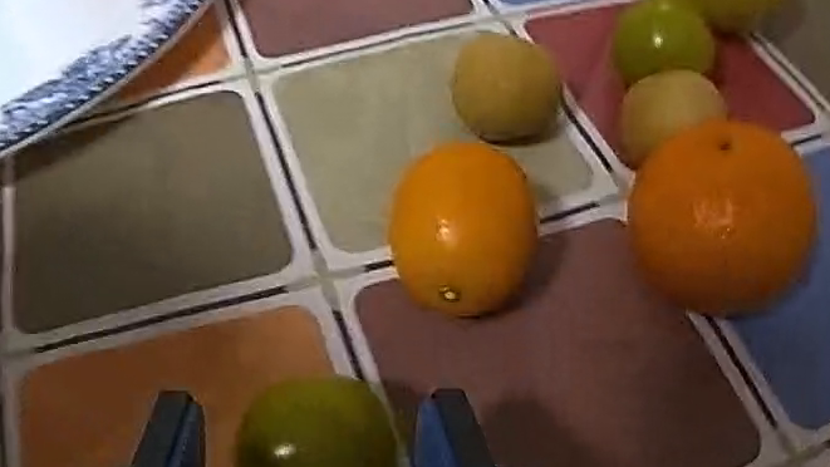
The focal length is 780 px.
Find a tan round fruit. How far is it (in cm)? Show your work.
Location: (504, 84)
Edges: (451, 88), (560, 88)
Size in pixels = 560 - 451 = 109 px
Actual size: about 2.7 cm
Depth = focal length * actual size / size in pixels = 780 * 2.7 / 109 = 19.3 cm
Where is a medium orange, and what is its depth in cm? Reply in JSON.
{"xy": [721, 209], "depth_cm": 13.6}
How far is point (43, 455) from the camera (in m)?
0.15
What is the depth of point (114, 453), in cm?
14.9
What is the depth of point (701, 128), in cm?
14.7
